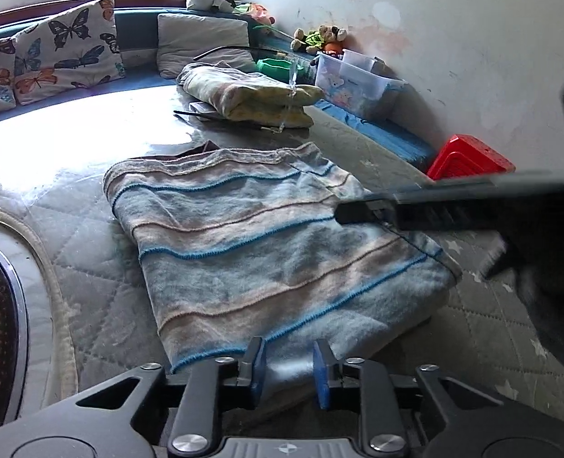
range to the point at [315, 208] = 25.4 cm
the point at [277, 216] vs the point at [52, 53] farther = The point at [52, 53]
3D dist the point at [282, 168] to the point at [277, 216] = 7.6 cm
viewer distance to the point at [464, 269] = 29.3 cm
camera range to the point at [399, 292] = 20.5 cm
